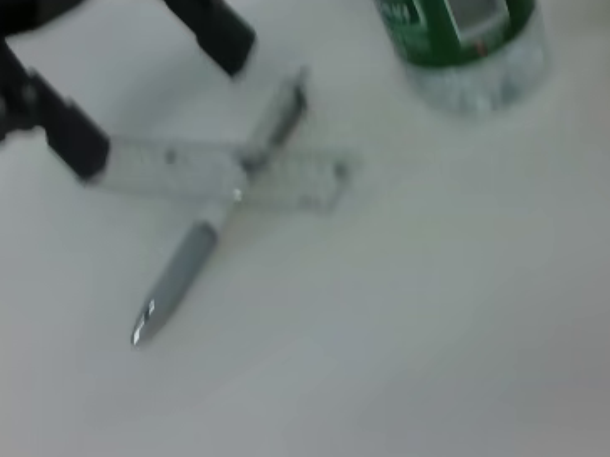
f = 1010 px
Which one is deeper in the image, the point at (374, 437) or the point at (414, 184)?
The point at (414, 184)
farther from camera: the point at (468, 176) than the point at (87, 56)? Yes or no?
No
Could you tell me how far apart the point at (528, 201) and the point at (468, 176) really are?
Roughly 28 mm
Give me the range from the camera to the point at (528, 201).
Roughly 366 mm
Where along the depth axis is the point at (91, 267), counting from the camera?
Roughly 438 mm
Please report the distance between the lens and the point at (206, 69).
Roughly 498 mm
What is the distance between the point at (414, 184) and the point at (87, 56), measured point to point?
Roughly 235 mm
